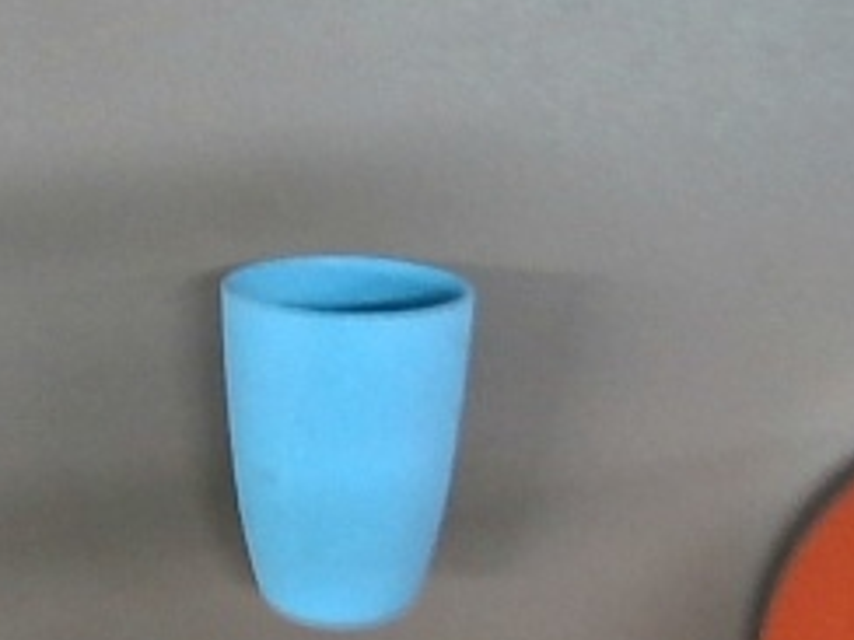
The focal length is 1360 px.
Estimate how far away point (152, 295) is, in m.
0.458
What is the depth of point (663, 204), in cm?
44.8
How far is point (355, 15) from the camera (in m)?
0.435
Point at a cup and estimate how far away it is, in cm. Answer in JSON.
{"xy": [344, 344], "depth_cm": 38.5}
